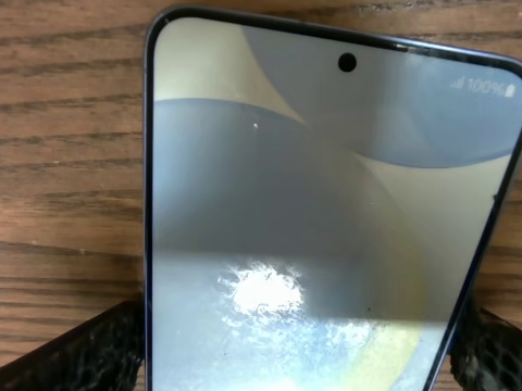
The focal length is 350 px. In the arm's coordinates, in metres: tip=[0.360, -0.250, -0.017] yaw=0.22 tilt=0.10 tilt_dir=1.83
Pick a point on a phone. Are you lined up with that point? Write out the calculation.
Phone: pixel (337, 137)
Spot straight below the gripper: (300, 321)
Error right in the picture ≈ 0.007 m
Error up in the picture ≈ 0.052 m
Picture right, in the arm's axes = (cos(yaw), sin(yaw)) = (cos(0.22), sin(0.22)) = (0.976, 0.218)
Picture up, in the arm's axes = (-sin(yaw), cos(yaw)) = (-0.218, 0.976)
Move = error right * picture right + error up * picture up = 0.007 * (0.976, 0.218) + 0.052 * (-0.218, 0.976) = (-0.005, 0.052) m
Target = tip + move = (0.360, -0.250) + (-0.005, 0.052) = (0.355, -0.198) m
Distance to move = sqrt((-0.005)^2 + 0.052^2) = 0.052 m
Lined up (within 0.02 m)? 0.052 >= 0.02, so no
